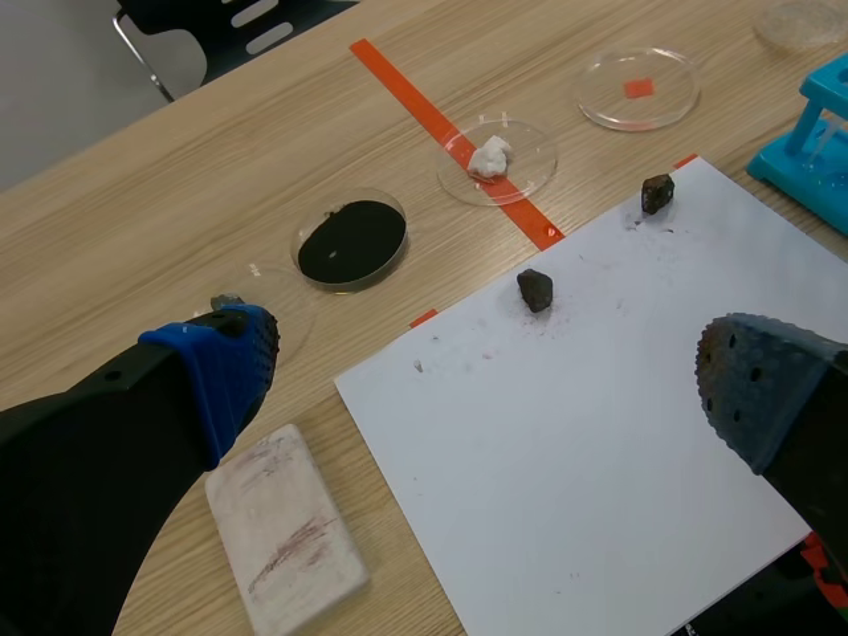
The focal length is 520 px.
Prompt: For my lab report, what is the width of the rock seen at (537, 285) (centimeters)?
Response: about 2.0 cm

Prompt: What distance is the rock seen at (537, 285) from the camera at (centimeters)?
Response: about 31.9 cm

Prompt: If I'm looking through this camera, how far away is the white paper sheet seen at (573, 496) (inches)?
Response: about 10.8 in

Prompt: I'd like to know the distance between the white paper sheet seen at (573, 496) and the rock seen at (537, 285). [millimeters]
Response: about 124 mm

